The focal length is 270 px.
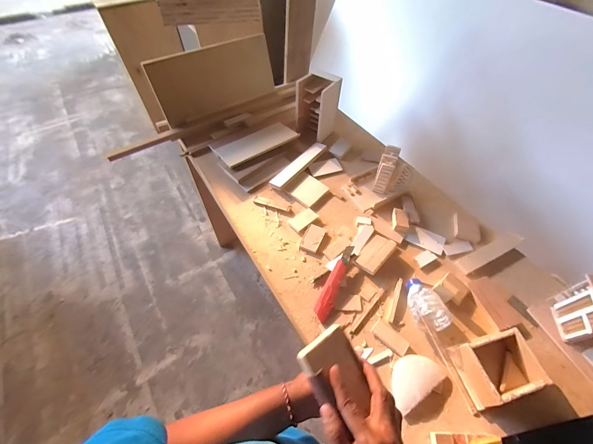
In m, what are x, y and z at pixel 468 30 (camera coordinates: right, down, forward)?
(0.672, -0.747, 1.066)

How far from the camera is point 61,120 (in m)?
1.906

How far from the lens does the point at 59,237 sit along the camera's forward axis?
1.611m

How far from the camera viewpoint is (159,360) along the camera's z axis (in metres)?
1.241

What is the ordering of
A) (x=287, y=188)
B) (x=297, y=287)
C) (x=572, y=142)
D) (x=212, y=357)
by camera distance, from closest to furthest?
(x=297, y=287), (x=287, y=188), (x=572, y=142), (x=212, y=357)

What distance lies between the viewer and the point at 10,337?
1.308 metres

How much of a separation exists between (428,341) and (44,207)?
7.021ft

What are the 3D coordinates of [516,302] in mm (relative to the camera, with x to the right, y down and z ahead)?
(468, 171, 581)

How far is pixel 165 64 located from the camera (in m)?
0.735

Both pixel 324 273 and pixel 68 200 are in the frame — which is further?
pixel 68 200

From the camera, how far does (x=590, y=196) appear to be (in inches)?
36.16

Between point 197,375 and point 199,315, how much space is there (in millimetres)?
262

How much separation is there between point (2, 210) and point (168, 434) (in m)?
2.130

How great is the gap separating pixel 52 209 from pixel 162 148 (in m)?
0.769

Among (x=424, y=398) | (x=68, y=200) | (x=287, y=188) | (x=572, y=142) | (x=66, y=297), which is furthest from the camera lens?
(x=68, y=200)

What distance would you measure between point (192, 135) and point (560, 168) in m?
1.239

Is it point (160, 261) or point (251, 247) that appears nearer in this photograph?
point (251, 247)

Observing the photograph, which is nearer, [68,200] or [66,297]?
[66,297]

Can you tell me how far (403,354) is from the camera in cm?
50.9

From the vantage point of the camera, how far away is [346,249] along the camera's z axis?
0.620 m

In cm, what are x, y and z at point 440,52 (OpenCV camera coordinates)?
(61.2, -72.3, 116.2)

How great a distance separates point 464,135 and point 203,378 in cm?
149.5

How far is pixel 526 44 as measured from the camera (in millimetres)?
931
